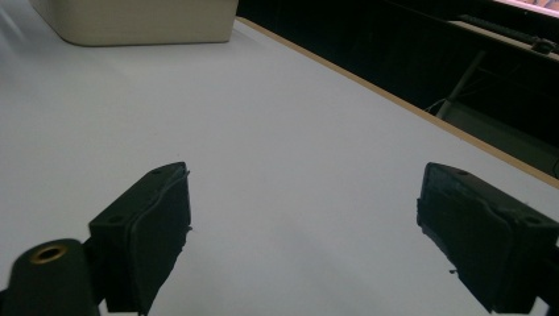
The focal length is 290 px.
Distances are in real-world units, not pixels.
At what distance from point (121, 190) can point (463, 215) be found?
0.192 meters

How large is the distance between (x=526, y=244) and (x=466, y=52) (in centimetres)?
190.1

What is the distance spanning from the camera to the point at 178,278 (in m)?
0.154

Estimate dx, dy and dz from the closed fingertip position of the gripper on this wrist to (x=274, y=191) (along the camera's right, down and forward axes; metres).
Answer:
(-0.012, 0.018, 0.114)

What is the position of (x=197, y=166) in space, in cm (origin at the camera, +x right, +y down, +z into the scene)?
(-6.5, 0.6, 22.8)

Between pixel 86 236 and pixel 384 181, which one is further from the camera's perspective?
pixel 384 181

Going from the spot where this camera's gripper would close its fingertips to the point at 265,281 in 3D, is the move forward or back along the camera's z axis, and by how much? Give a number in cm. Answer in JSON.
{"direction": "forward", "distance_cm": 5.3}

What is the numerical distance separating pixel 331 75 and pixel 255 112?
21.7 cm

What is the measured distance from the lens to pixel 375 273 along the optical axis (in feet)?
0.619

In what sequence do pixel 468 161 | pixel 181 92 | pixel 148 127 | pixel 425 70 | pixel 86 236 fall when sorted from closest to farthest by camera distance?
pixel 86 236
pixel 148 127
pixel 181 92
pixel 468 161
pixel 425 70

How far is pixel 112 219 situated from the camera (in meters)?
0.064

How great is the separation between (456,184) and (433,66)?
6.494 feet

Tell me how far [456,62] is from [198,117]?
71.77 inches

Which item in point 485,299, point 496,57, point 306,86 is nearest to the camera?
point 485,299

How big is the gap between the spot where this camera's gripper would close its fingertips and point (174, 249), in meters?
0.052

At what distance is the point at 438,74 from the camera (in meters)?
1.736

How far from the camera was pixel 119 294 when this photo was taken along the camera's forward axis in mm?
65

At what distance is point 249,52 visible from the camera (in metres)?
0.476

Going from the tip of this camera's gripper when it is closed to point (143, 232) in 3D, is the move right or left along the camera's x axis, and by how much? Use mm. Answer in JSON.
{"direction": "left", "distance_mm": 40}

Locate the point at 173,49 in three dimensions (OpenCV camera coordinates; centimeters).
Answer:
(-15.0, -15.6, 40.6)

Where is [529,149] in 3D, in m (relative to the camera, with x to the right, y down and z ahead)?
(1.214, -0.046, 1.373)

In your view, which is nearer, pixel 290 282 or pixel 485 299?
pixel 485 299

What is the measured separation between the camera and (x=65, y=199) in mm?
175

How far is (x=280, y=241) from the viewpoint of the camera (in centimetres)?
19.0

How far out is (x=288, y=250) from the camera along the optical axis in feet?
0.610

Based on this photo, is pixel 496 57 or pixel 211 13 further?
pixel 496 57

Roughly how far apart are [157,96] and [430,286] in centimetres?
29.3
